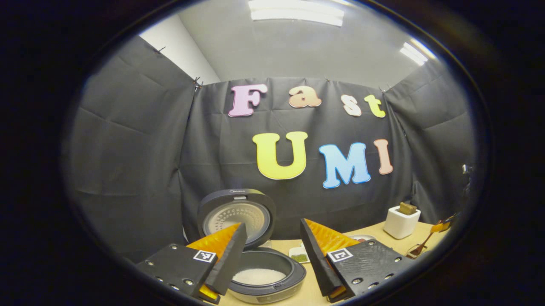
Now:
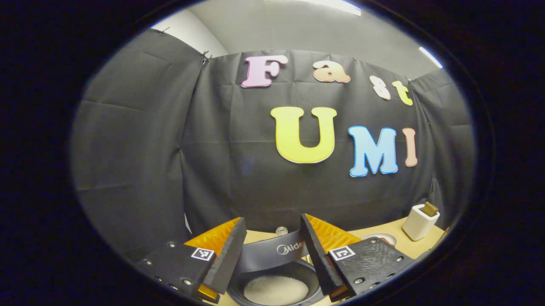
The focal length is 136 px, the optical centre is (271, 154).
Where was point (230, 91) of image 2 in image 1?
[219, 120]
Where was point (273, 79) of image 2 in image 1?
[254, 108]
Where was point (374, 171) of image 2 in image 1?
[346, 182]
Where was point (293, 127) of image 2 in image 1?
[270, 151]
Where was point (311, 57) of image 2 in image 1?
[288, 83]
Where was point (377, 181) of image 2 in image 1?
[350, 190]
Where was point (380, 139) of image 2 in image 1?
[350, 154]
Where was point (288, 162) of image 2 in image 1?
[268, 179]
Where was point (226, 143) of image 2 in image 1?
[217, 164]
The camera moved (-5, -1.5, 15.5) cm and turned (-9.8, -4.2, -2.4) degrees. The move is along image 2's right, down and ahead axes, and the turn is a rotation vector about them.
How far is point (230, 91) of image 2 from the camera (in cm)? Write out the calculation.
Match in image 1: (219, 120)
Lens distortion: too large to triangulate
Depth ~ 75.7 cm
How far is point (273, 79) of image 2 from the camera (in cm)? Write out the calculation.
Match in image 1: (254, 108)
Lens distortion: too large to triangulate
Depth ~ 74.8 cm
